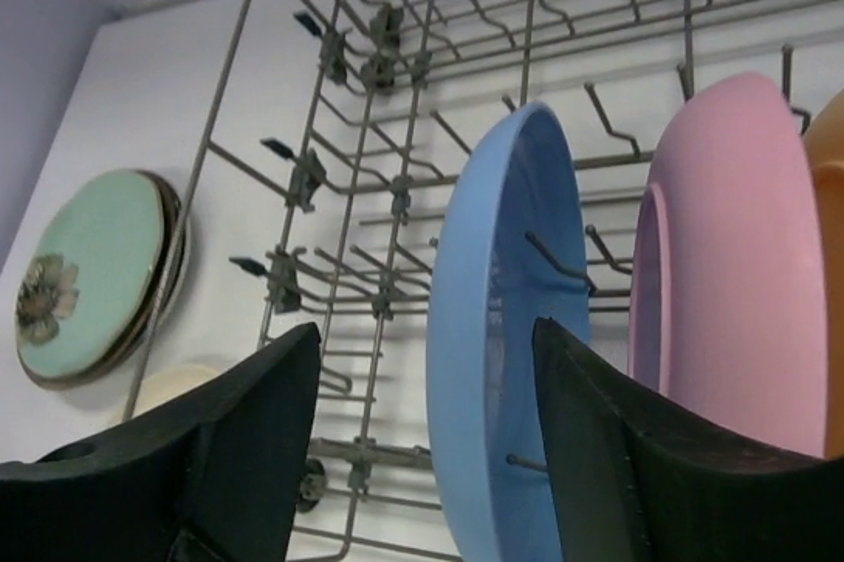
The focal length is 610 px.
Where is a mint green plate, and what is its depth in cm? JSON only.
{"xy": [89, 277], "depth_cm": 56.4}
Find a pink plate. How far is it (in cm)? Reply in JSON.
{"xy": [728, 301], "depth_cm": 14.2}
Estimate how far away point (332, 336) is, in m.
0.462
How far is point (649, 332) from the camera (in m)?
0.256
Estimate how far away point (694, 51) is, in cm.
40.0
